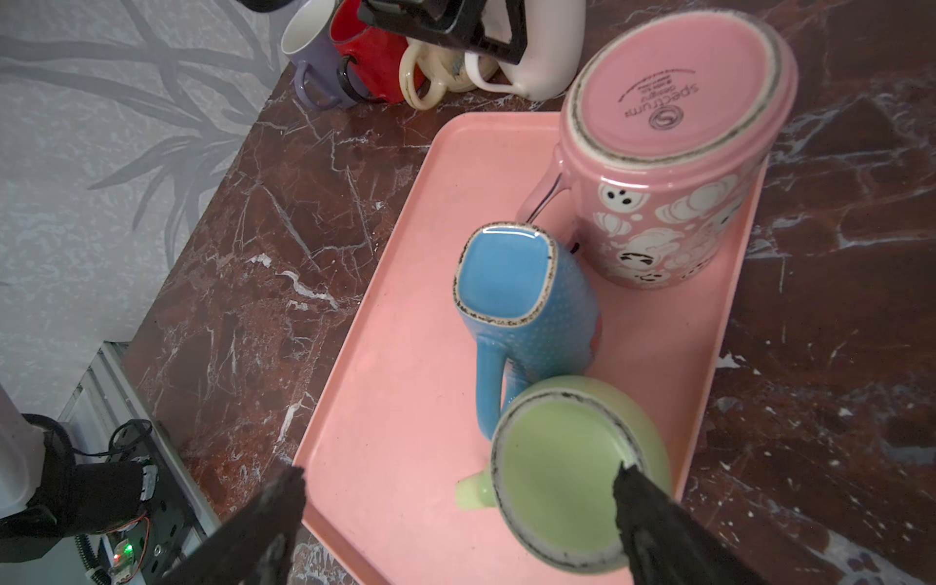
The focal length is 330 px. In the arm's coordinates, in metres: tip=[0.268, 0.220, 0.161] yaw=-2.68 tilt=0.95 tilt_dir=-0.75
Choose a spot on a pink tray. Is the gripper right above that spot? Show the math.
Pink tray: at (405, 405)
Spot straight below the gripper: (501, 471)
Error right in the image ≈ -0.116 m
Error up in the image ≈ 0.036 m
Image right, in the arm's axes = (cos(yaw), sin(yaw)) = (cos(-2.68), sin(-2.68)) = (-0.895, -0.445)
Image up, in the arm's axes = (-sin(yaw), cos(yaw)) = (0.445, -0.895)
Move = error right × image right + error up × image up = -0.116 × (-0.895, -0.445) + 0.036 × (0.445, -0.895) = (0.120, 0.019) m
Goal = tip + move = (0.268, 0.220) + (0.120, 0.019) = (0.388, 0.239) m
Length of the move = √(0.120² + 0.019²) = 0.121 m
Lined up (within 0.02 m)? 0.121 ≥ 0.02, so no
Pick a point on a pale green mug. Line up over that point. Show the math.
Pale green mug: at (561, 476)
Spot straight below the gripper: (501, 471)
Error right in the image ≈ 0.023 m
Error up in the image ≈ -0.001 m
Image right, in the arm's axes = (cos(yaw), sin(yaw)) = (cos(-2.68), sin(-2.68)) = (-0.895, -0.445)
Image up, in the arm's axes = (-sin(yaw), cos(yaw)) = (0.445, -0.895)
Move = error right × image right + error up × image up = 0.023 × (-0.895, -0.445) + (-0.001) × (0.445, -0.895) = (-0.021, -0.009) m
Goal = tip + move = (0.268, 0.220) + (-0.021, -0.009) = (0.247, 0.211) m
Length of the move = √((-0.021)² + (-0.009)²) = 0.023 m
Lined up to begin with (within 0.02 m)? 0.023 ≥ 0.02, so no
